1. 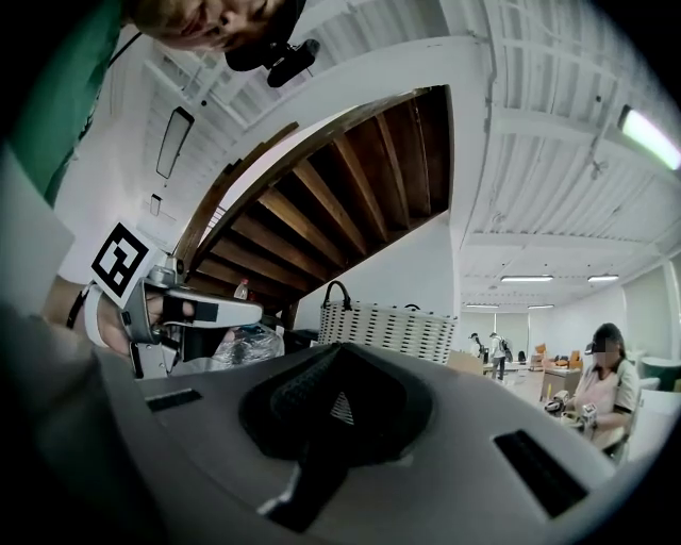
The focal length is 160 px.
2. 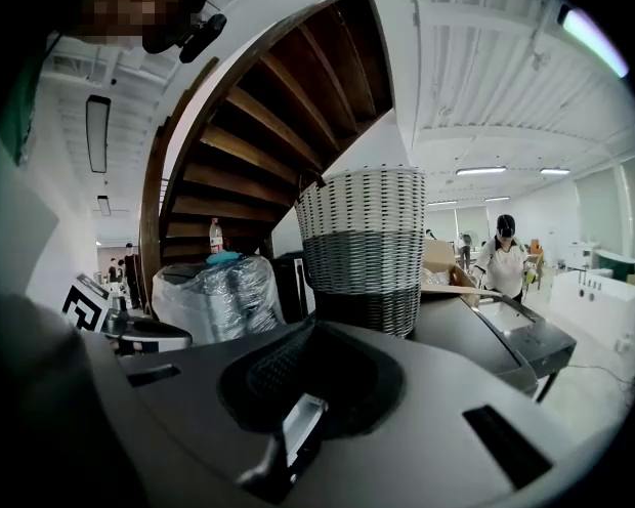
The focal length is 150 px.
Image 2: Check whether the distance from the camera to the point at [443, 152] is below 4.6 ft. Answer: no
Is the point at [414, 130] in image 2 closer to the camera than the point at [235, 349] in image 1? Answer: no
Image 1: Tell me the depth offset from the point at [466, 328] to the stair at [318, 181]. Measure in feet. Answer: -10.1 ft
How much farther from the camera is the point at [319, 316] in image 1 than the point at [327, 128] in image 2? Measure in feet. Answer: 2.3 ft
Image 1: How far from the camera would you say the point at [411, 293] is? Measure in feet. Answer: 4.9 ft
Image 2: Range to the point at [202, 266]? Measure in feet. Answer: 1.9 ft
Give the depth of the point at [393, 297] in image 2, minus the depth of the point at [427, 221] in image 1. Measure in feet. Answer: -4.2 ft
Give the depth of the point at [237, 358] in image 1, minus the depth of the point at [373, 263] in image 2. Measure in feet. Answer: 0.6 ft
